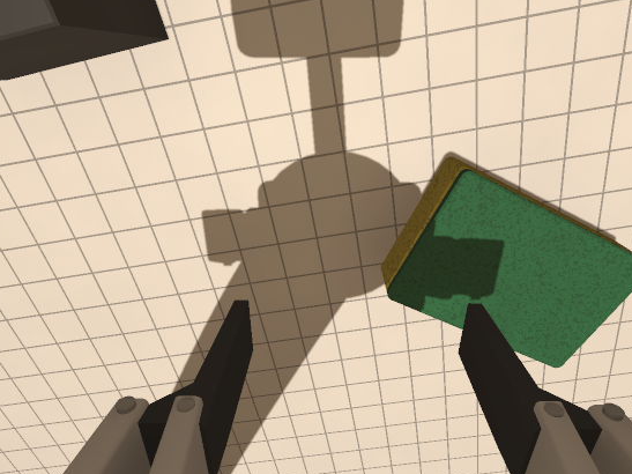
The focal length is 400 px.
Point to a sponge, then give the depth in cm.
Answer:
[508,264], 18.5 cm

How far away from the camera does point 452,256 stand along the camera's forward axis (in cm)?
18.4

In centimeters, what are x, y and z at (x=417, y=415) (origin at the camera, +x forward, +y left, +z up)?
(26.8, -7.1, -12.5)

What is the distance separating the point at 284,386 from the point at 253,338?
0.144ft

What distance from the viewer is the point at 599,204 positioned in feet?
0.67

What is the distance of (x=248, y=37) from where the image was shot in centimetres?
18.2

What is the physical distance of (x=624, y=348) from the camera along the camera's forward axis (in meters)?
0.24

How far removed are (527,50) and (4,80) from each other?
0.767 ft

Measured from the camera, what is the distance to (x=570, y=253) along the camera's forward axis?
18.2 cm

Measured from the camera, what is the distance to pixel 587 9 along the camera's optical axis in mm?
173

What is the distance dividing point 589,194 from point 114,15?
224 millimetres

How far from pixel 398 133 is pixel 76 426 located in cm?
29.1

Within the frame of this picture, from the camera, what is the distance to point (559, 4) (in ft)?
0.56

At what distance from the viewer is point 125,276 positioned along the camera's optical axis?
0.759 ft

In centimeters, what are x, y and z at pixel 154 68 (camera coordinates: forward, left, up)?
(18.8, 7.2, 7.5)
